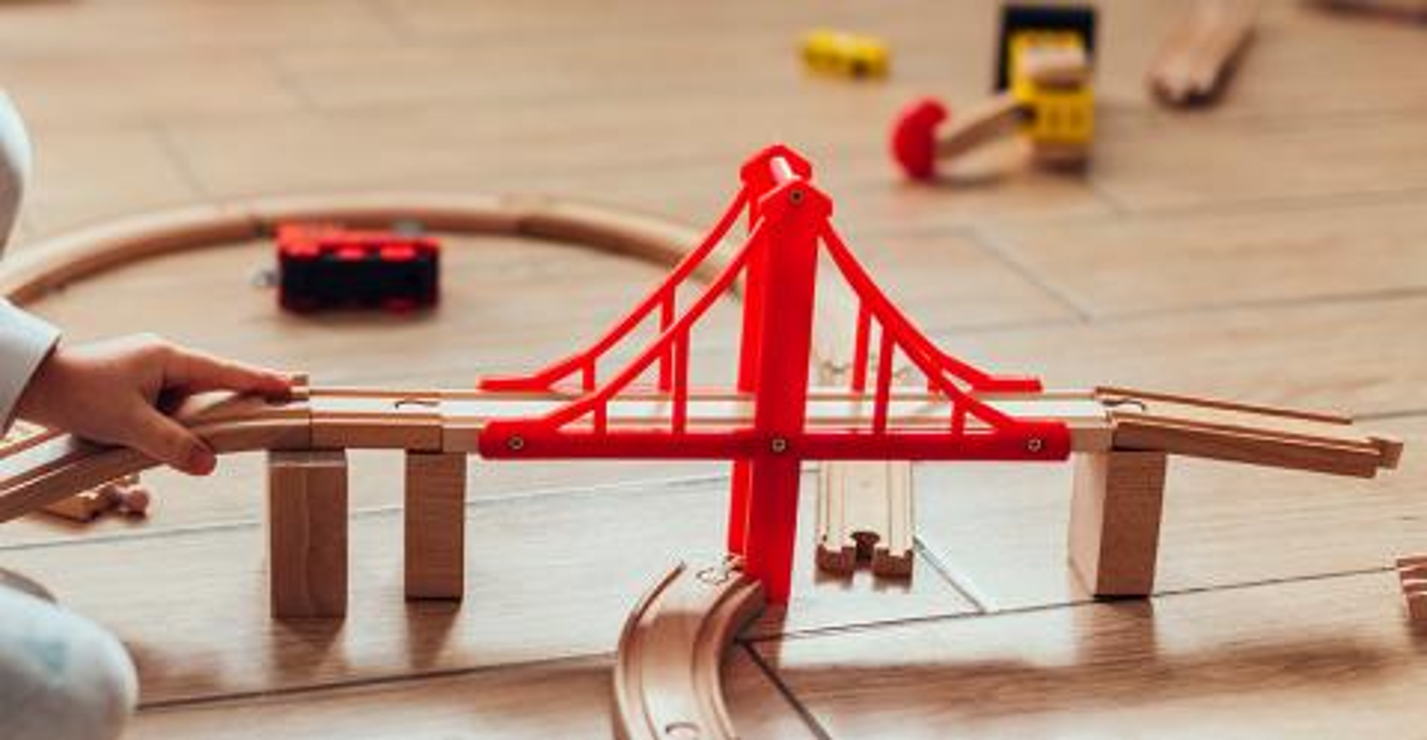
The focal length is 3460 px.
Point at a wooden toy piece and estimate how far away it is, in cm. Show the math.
Position in the image: (1247, 432)
Edges: (1095, 393), (1398, 456)
Size in pixels = sqrt((1398 - 1095)**2 + (456 - 393)**2) = 309 px
True size ~ 15.2 cm
Depth = focal length * true size / size in pixels = 3460 * 15.2 / 309 = 170.2 cm
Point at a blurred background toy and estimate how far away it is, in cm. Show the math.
Position in the image: (355, 268)
Edges: (277, 265), (438, 274)
Size in pixels = sqrt((438 - 277)**2 + (274 - 265)**2) = 161 px
True size ~ 9.7 cm
Depth = focal length * true size / size in pixels = 3460 * 9.7 / 161 = 208.5 cm
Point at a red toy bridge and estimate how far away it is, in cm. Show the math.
Position in the image: (765, 378)
Edges: (480, 384), (1033, 378)
Size in pixels = sqrt((1033 - 480)**2 + (384 - 378)**2) = 553 px
True size ~ 26.3 cm
Depth = focal length * true size / size in pixels = 3460 * 26.3 / 553 = 164.6 cm
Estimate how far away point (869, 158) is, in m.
2.52
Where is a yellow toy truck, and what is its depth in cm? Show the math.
Position in the image: (845, 54)
Edges: (804, 46), (890, 63)
Size in pixels = sqrt((890 - 804)**2 + (63 - 46)**2) = 88 px
True size ~ 7.1 cm
Depth = focal length * true size / size in pixels = 3460 * 7.1 / 88 = 279.2 cm
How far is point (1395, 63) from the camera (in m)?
2.90
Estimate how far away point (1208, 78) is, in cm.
272.9
